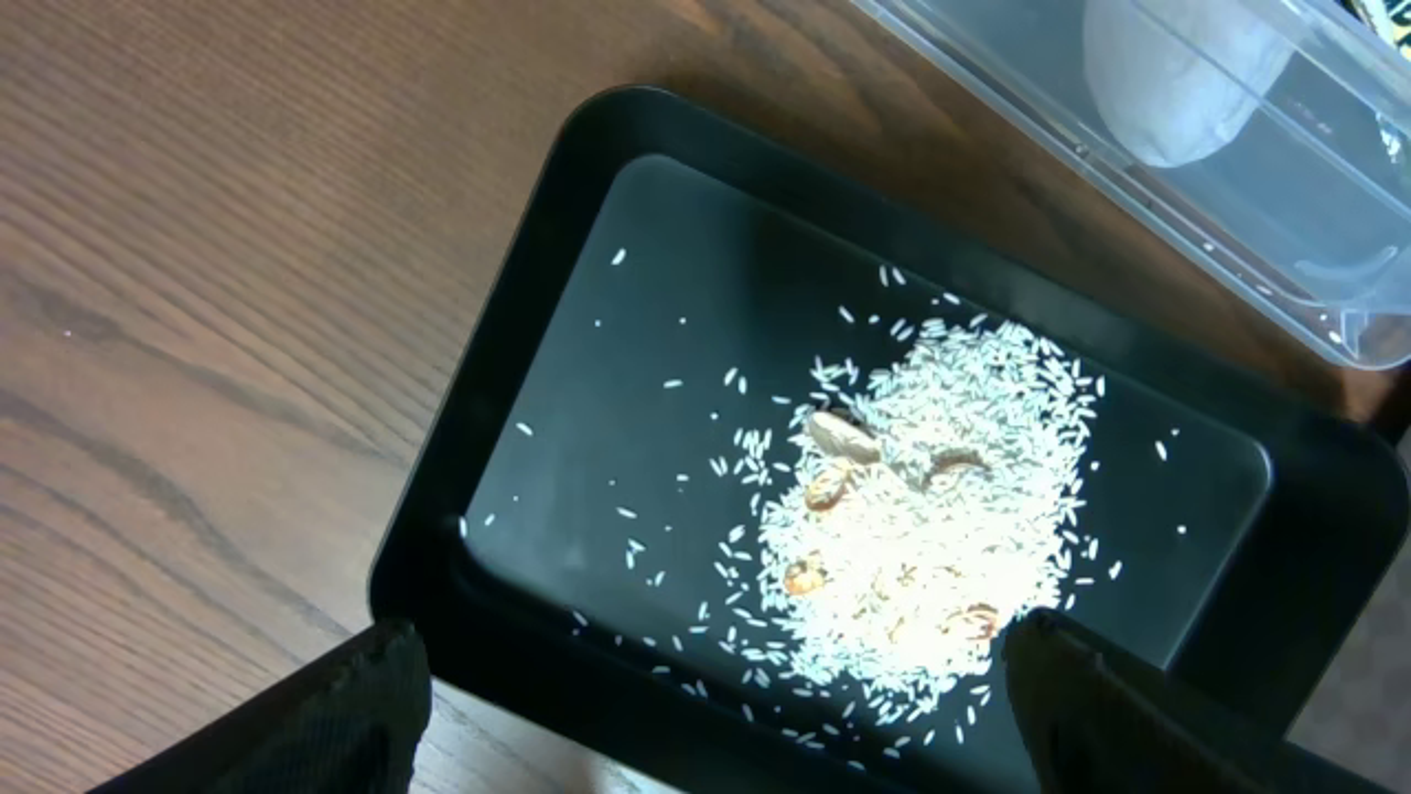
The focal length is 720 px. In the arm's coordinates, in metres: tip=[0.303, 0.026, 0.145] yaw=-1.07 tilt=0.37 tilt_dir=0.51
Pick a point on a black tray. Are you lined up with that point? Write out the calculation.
Black tray: at (757, 241)
Spot straight below the gripper: (709, 458)
Gap right in the picture: about 0.015 m
Gap up in the picture: about 0.074 m
Picture right, in the arm's axes = (cos(yaw), sin(yaw)) = (cos(-1.07), sin(-1.07)) = (0.480, -0.877)
Picture up, in the arm's axes = (-sin(yaw), cos(yaw)) = (0.877, 0.480)
Move = gap right * picture right + gap up * picture up = 0.015 * (0.480, -0.877) + 0.074 * (0.877, 0.480) = (0.072, 0.022) m
Goal = tip + move = (0.303, 0.026) + (0.072, 0.022) = (0.375, 0.048) m
Length of the move = sqrt(0.072^2 + 0.022^2) = 0.075 m
Lined up (within 0.02 m)? 0.075 >= 0.02, so no
